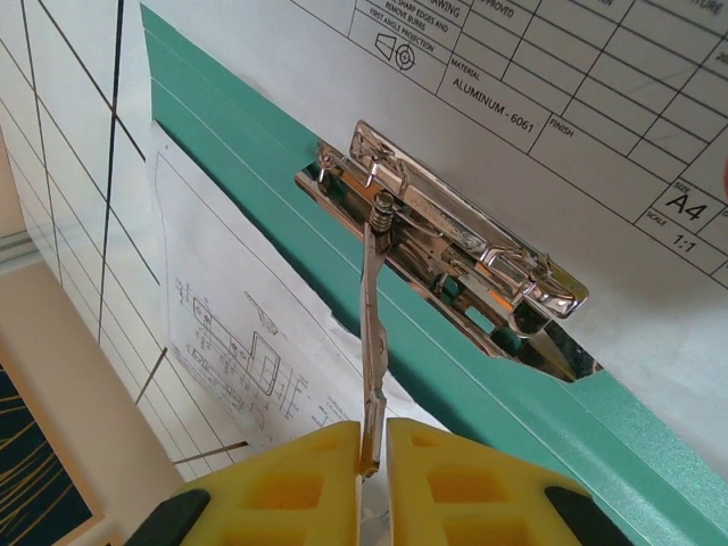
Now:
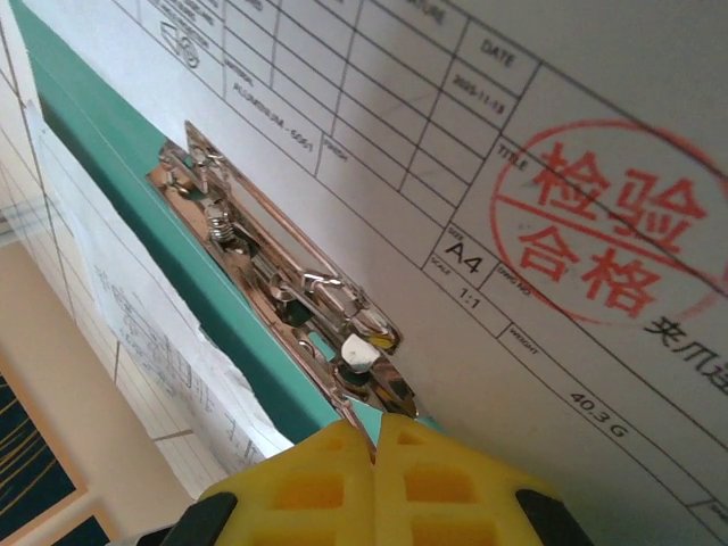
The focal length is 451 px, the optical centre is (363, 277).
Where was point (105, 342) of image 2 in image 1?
[140, 361]
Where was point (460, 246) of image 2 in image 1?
[684, 197]
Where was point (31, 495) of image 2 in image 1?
[46, 522]
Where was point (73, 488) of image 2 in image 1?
[89, 514]
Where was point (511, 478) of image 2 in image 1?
on the gripper
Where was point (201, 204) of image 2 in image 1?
[361, 192]
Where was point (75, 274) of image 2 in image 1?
[121, 289]
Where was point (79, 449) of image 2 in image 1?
[96, 474]
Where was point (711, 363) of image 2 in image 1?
out of view
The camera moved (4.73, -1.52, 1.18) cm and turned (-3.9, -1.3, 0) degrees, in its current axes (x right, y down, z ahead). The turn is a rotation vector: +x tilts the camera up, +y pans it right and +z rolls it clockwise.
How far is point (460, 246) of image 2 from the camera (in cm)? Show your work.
In image 1: (684, 197)
Lens distortion: small
Corrected for the turn = (684, 197) rotated by (3.9, 1.3, 0) degrees = (705, 163)
Disparity in x = 705 - 460 = 245 px
Pixels from centre = 705 - 363 = 342 px
Depth = (focal length * move right - pixels from centre * move ahead) / disparity = (451 * 4.73 - 342 * 1.18) / 245 = (2133.23 - 403.56) / 245 = 1729.67 / 245 = 7.1 cm
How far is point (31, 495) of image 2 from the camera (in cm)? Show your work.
In image 1: (46, 522)
Lens distortion: small
Corrected for the turn = (46, 522) rotated by (3.9, 1.3, 0) degrees = (71, 480)
Disparity in x = 71 - 31 = 40 px
Pixels from centre = 71 - 363 = -292 px
Depth = (focal length * move right - pixels from centre * move ahead) / disparity = (451 * 4.73 - (-292) * 1.18) / 40 = (2133.23 - (-344.56)) / 40 = 2477.79 / 40 = 61.9 cm
